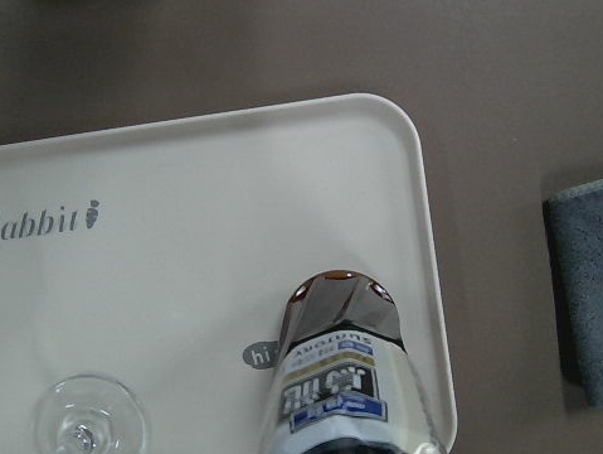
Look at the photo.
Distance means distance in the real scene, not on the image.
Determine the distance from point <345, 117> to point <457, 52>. Point <345, 117> and point <457, 52> sit about 74 millimetres from each other.
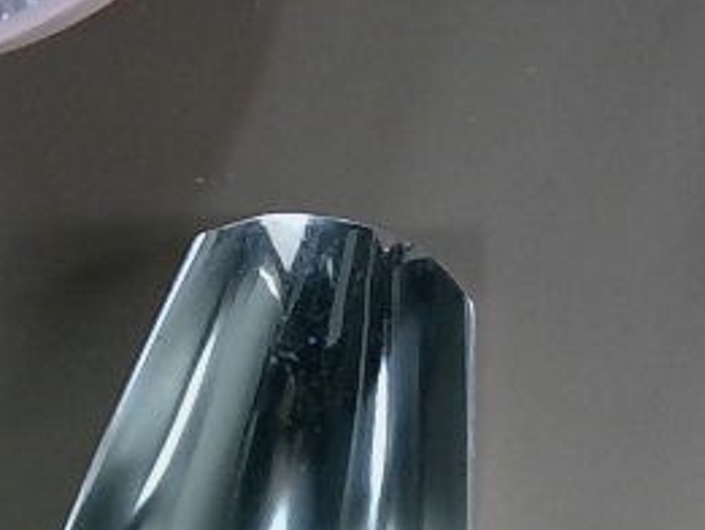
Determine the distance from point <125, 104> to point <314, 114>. Point <125, 104> and point <314, 114> sit about 48 millimetres from each other.
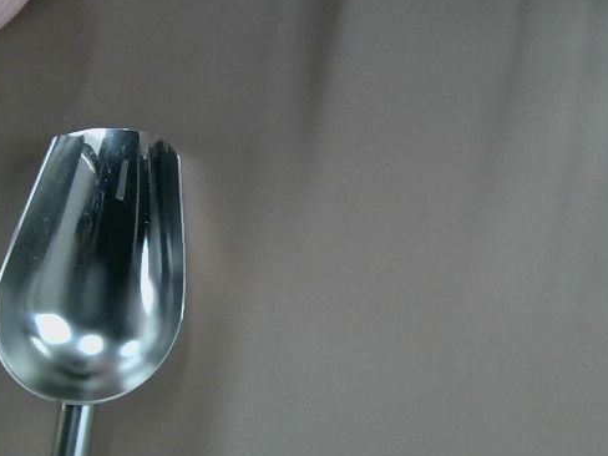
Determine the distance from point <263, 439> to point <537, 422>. Point <263, 439> and point <537, 422> sit about 160 millimetres from each other.
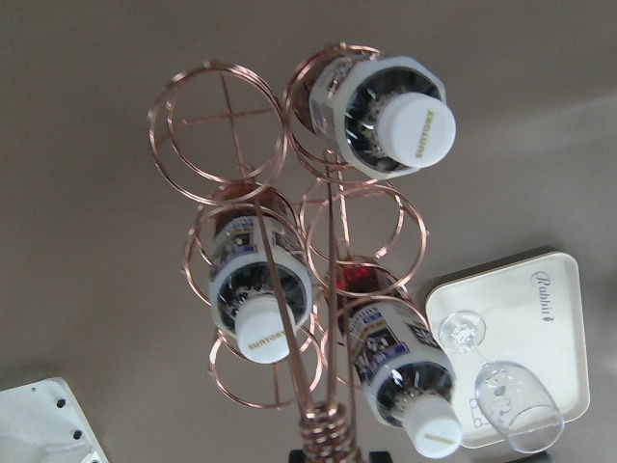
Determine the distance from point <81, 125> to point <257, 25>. Point <81, 125> and point <257, 25> sit about 221 millimetres from each other.
